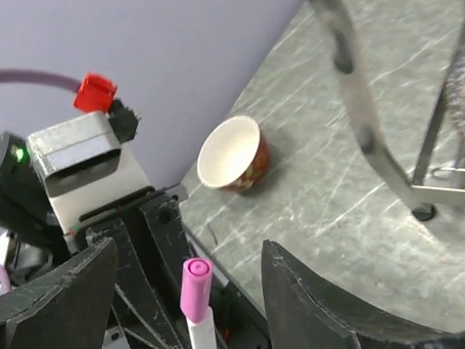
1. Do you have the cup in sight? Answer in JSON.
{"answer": true}
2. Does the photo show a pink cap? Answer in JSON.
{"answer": true}
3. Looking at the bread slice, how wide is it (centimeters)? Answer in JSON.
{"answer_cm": null}
